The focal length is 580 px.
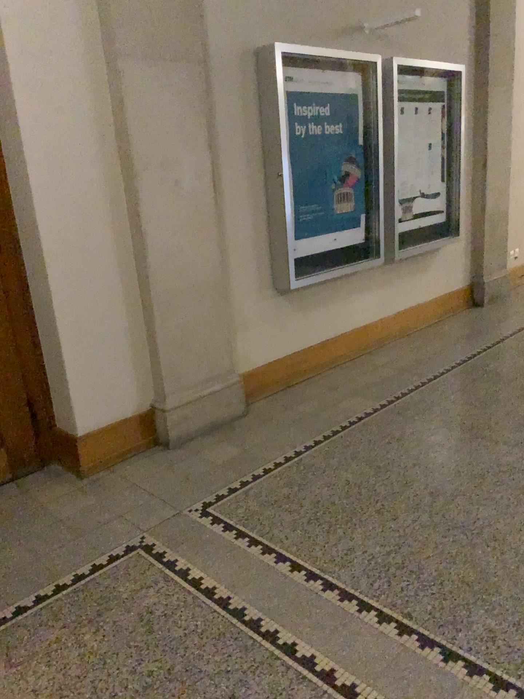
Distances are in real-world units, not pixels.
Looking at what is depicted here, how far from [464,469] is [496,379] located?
1.30 m

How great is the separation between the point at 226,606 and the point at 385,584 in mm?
580

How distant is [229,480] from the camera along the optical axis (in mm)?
2936

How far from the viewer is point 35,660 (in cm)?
190

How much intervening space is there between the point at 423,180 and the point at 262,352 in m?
2.21

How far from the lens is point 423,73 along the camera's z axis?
15.5 feet

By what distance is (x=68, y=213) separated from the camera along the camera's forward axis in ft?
9.32

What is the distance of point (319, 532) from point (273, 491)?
41 cm

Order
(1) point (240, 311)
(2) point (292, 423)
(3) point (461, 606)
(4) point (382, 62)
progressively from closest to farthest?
(3) point (461, 606) → (2) point (292, 423) → (1) point (240, 311) → (4) point (382, 62)

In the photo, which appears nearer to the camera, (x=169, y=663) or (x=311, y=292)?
(x=169, y=663)

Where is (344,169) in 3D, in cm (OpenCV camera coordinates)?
(60, -124, 415)

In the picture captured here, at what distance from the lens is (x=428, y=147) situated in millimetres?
4938

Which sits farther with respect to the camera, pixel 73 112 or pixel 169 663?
pixel 73 112

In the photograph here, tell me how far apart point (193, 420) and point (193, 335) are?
0.51 metres

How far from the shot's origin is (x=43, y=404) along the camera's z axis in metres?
3.14

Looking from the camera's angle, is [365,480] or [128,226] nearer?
[365,480]

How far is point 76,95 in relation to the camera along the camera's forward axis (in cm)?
278

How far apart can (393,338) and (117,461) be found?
2.64 m

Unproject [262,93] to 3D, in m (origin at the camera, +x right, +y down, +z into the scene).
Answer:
(0.01, -1.52, 3.53)

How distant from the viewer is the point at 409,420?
11.2ft

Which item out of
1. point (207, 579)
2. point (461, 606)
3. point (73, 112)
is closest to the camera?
point (461, 606)

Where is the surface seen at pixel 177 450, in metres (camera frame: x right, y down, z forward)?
(-0.48, 0.62, 3.30)

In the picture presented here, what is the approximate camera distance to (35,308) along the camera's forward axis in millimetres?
3023
